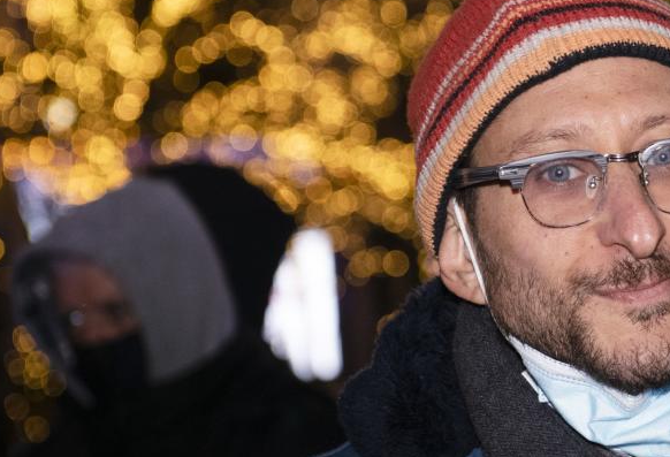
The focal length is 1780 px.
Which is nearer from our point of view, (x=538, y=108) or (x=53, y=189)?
(x=538, y=108)

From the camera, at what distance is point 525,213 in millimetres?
2732

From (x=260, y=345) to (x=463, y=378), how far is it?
7.07 feet

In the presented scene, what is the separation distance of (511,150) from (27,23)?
10.6 metres

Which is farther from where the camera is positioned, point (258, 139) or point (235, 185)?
point (258, 139)

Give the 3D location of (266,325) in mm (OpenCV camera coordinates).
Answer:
(-200, 284, 5220)

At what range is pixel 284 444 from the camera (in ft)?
14.6

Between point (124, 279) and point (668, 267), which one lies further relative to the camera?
point (124, 279)

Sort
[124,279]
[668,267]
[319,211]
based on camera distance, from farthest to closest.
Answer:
[319,211] > [124,279] > [668,267]

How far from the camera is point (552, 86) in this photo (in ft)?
8.99

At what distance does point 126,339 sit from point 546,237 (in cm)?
226

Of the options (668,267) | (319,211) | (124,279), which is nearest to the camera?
(668,267)

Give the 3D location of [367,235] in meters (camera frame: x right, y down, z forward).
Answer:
(0.37, 0.08, 20.06)

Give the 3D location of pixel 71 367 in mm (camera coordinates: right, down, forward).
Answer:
(-699, 372, 4769)

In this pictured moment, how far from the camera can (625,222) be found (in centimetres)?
263

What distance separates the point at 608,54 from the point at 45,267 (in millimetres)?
2635

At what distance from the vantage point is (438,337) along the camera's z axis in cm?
296

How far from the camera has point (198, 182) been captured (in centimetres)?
526

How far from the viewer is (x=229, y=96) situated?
1354cm

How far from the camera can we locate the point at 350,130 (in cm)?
1449

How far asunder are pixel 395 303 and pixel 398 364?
63.2ft

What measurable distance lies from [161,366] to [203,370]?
117 millimetres

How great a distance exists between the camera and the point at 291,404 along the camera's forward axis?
15.1ft
